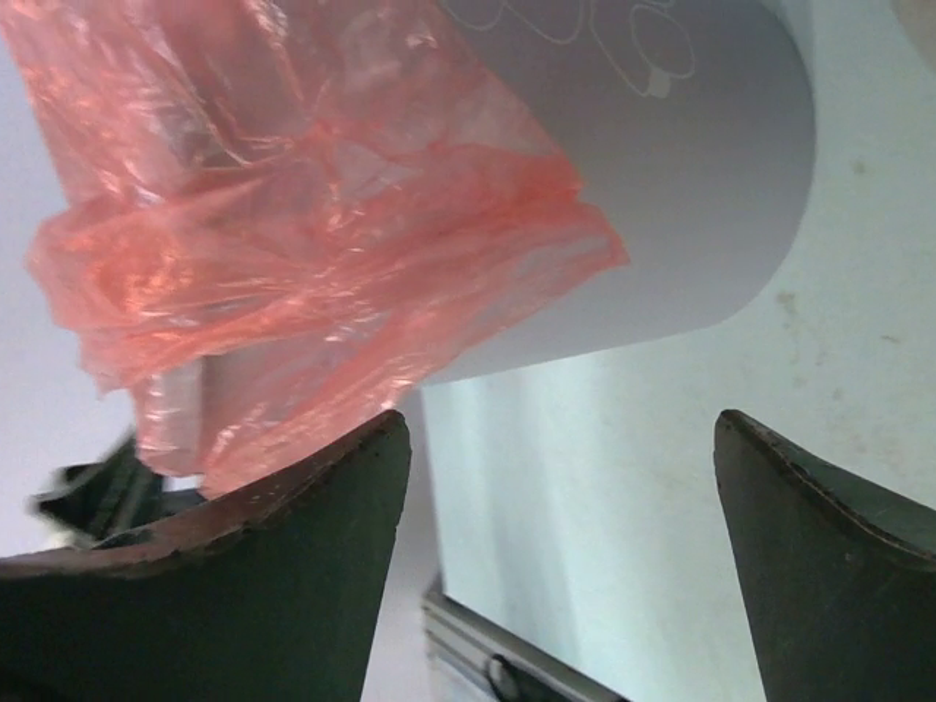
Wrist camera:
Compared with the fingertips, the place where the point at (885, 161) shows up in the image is higher.
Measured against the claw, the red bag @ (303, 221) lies left.
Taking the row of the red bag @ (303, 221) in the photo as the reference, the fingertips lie below it.
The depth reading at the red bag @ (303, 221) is 0.14 m.
